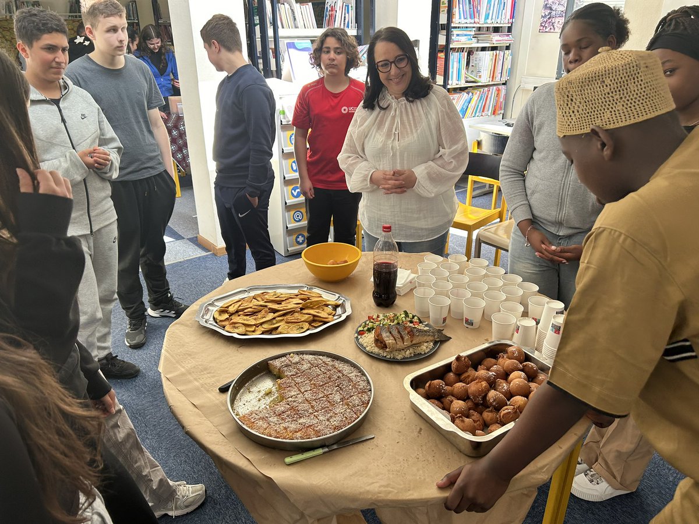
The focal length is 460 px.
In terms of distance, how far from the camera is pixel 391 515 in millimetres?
1279

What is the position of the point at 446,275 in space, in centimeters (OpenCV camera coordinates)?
(36, 5, 172)

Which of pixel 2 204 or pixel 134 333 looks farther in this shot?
pixel 134 333

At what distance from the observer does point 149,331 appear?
2.98 metres

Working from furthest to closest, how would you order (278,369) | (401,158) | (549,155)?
1. (401,158)
2. (549,155)
3. (278,369)

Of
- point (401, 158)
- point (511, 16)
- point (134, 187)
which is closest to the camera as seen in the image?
point (401, 158)

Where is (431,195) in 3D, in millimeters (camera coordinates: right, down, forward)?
(379, -309, 2143)

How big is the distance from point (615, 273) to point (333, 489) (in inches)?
26.7

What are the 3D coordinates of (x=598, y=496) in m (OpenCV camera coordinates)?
(0.95, 0.90, 1.77)

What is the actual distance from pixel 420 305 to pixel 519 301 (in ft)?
1.12

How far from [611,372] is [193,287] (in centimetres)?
324

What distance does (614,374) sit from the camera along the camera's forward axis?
2.39 feet

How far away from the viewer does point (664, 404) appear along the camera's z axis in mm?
803

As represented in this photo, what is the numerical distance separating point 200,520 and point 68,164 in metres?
1.57

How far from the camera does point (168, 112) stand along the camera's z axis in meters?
5.96

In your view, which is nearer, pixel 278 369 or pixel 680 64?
pixel 278 369

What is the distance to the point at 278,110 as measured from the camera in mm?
3584

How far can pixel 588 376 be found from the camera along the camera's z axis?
2.46 feet

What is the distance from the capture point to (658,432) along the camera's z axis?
826mm

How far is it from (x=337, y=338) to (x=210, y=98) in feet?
8.91

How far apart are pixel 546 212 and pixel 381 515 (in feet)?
4.20

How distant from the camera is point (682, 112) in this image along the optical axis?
158 centimetres

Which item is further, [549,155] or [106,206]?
[106,206]
